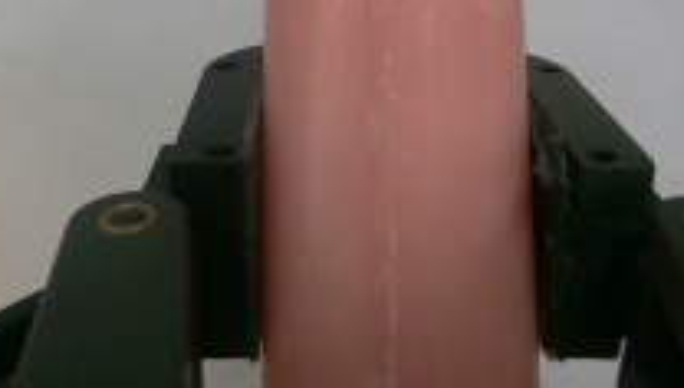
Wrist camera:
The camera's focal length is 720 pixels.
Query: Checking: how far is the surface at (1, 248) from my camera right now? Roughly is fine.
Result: 0.17 meters
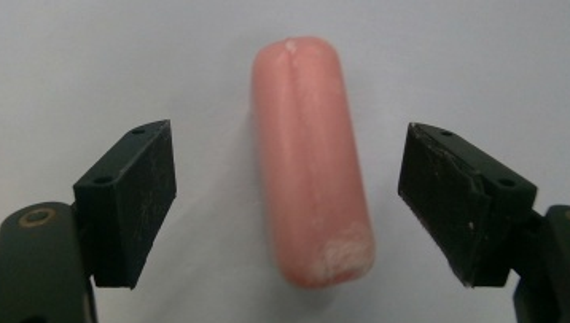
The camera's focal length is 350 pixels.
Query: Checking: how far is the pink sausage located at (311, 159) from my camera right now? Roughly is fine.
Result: 0.10 meters
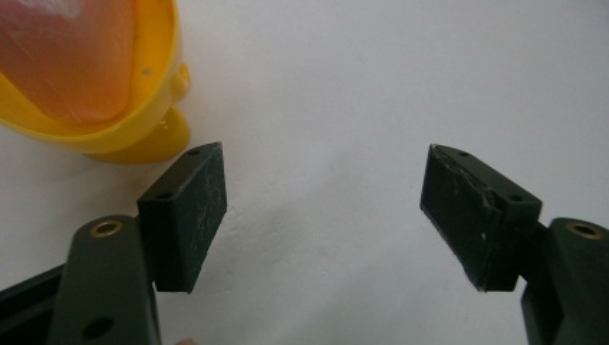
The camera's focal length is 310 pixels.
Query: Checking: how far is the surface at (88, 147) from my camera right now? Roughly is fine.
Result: 0.09 meters
